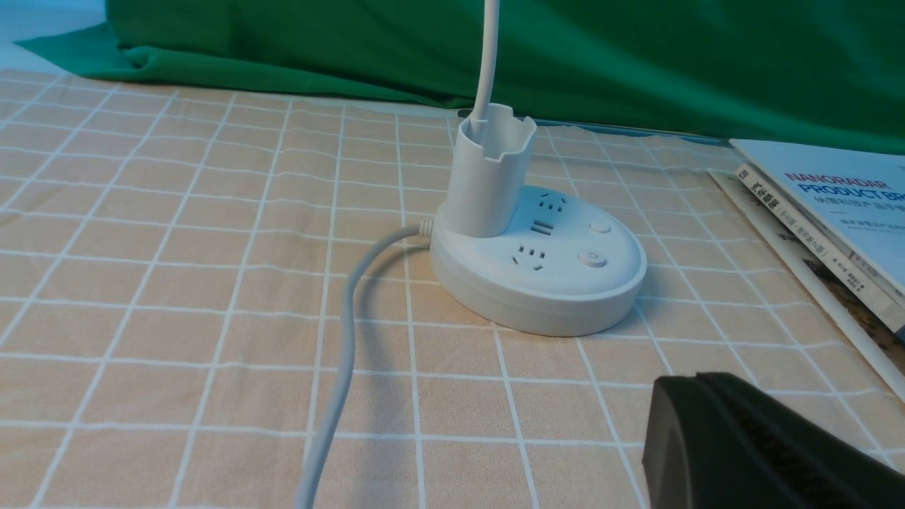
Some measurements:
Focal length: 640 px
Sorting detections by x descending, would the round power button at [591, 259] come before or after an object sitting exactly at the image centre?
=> before
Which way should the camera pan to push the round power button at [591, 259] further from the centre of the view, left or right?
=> left
